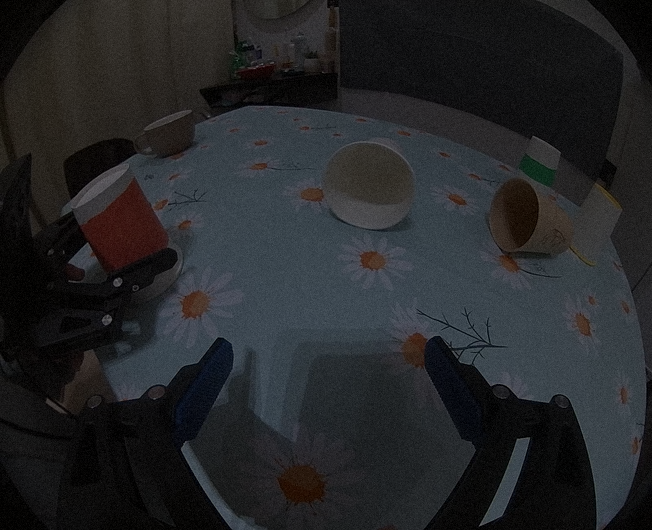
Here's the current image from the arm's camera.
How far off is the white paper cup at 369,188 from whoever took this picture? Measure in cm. Roughly 22.5 centimeters from the viewpoint.
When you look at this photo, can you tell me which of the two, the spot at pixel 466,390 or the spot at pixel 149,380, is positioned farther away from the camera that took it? I think the spot at pixel 149,380.
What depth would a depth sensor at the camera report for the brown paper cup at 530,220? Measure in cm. Its depth is about 20.0 centimeters.
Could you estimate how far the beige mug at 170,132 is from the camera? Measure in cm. 32.6 centimeters from the camera.
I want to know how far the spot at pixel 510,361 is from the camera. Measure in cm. Estimated at 12.5 centimeters.
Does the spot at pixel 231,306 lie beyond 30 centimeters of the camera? No
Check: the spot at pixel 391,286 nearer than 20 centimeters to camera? Yes
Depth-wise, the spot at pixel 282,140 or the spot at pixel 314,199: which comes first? The spot at pixel 314,199, I think.
